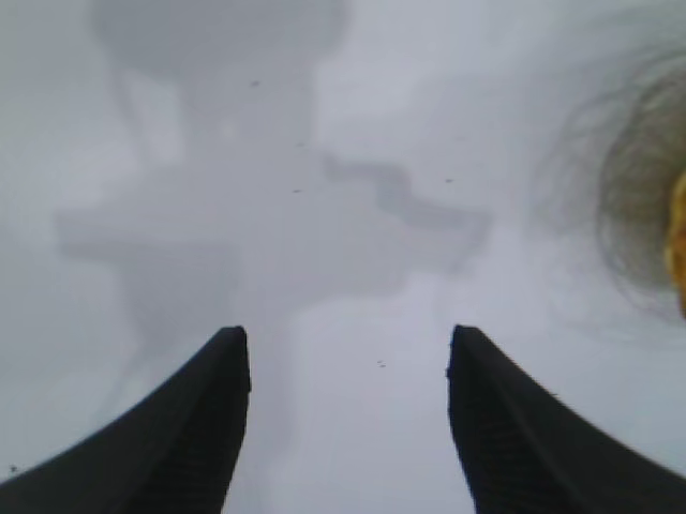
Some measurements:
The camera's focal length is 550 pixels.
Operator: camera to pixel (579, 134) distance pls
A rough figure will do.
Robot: ~9 in
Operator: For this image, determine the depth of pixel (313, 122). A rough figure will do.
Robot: ~8 in
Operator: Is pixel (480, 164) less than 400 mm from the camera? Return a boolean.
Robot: True
